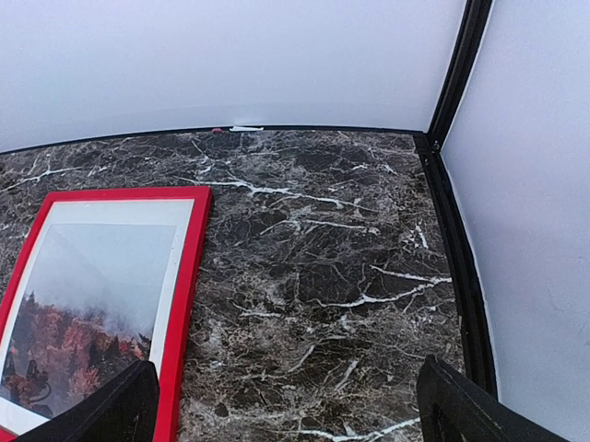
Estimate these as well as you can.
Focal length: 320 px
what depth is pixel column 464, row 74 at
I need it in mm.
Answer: It's 445 mm away.
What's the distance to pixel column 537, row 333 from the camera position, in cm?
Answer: Around 27.7 cm.
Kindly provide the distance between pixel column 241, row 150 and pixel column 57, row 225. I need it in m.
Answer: About 0.351 m apart.
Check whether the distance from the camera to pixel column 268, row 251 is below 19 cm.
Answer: No
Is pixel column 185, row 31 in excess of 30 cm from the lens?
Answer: Yes
